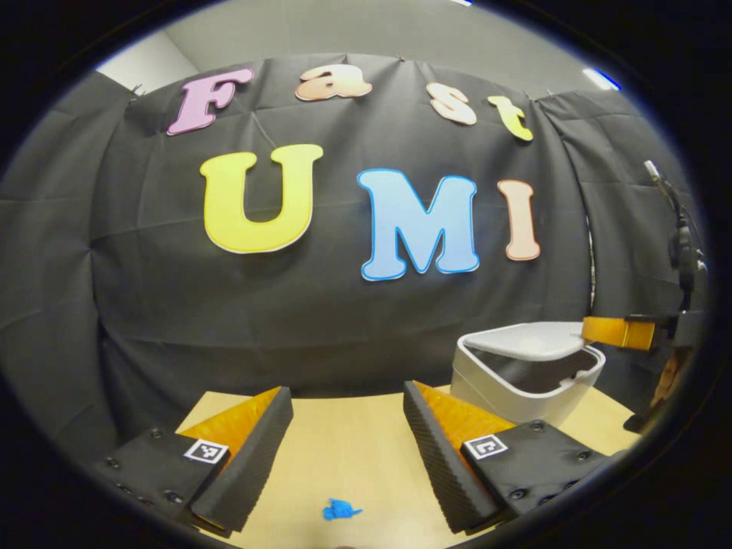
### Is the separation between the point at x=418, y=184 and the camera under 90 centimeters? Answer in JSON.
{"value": true}

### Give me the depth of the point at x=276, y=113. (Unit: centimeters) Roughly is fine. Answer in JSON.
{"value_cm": 56}

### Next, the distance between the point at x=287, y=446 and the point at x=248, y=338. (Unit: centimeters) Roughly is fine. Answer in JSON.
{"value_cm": 35}

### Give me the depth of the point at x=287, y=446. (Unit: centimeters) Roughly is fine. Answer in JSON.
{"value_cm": 41}

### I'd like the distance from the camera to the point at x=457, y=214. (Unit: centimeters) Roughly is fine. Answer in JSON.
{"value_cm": 67}

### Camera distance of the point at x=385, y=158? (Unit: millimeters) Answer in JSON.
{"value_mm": 630}

